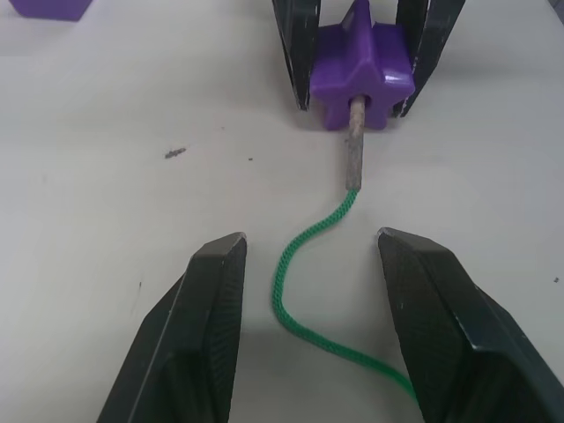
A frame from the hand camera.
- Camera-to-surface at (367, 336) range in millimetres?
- 90 mm.
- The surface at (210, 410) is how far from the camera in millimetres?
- 64 mm.
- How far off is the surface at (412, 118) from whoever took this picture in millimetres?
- 126 mm.
